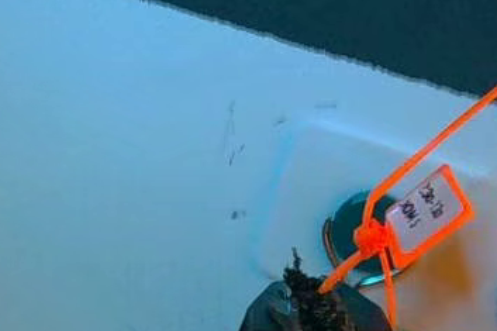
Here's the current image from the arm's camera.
Q: What width must the gripper clear to close on the orange tag at pixel (x=435, y=209), in inches?
A: 0.6 inches.
Q: Depth reading at the orange tag at pixel (x=435, y=209)?
(A) 4.3 inches
(B) 2.4 inches
A: A
